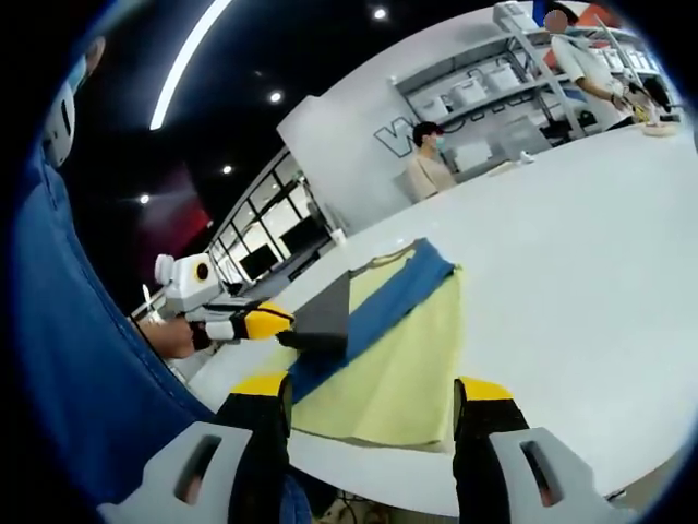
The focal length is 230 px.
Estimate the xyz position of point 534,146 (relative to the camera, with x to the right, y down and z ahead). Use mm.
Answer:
(1258, -926, 1150)

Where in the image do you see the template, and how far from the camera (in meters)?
(404, 377), 0.188 meters

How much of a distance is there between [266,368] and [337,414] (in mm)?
228

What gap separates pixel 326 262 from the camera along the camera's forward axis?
1.040 meters

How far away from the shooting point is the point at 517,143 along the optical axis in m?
1.204

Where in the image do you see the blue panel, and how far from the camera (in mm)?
[393,300], 333 mm

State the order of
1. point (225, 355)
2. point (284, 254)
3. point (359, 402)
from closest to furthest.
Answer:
point (359, 402) < point (225, 355) < point (284, 254)

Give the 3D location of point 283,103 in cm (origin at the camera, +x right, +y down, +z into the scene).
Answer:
(-118.0, -250.6, 257.3)

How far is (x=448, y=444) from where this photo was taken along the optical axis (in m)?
0.110

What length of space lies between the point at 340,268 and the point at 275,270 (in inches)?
98.09

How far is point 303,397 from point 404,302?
0.576 ft

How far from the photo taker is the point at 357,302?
0.409 meters

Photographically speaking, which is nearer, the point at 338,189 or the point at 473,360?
the point at 473,360

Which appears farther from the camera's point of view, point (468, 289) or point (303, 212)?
point (303, 212)

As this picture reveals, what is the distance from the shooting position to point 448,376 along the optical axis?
0.524 feet

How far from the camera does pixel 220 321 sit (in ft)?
0.698

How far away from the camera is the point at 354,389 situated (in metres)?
0.208

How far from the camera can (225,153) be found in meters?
2.946

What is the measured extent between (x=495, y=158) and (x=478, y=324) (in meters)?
2.185
